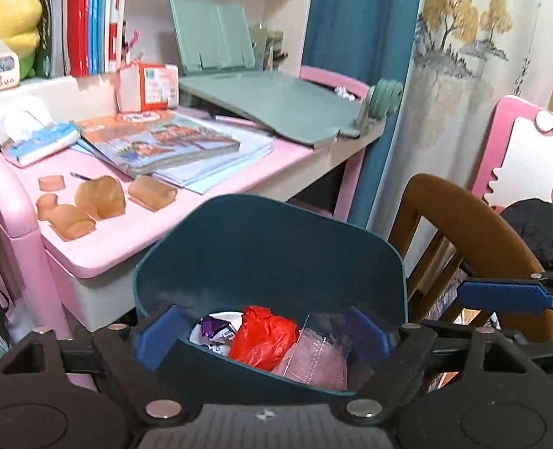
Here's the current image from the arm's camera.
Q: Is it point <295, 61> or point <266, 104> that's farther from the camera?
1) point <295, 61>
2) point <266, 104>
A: 1)
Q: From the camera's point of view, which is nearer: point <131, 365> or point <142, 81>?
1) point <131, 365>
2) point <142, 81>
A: 1)
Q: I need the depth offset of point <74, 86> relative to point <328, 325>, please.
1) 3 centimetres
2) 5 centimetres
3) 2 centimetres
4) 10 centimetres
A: 4)
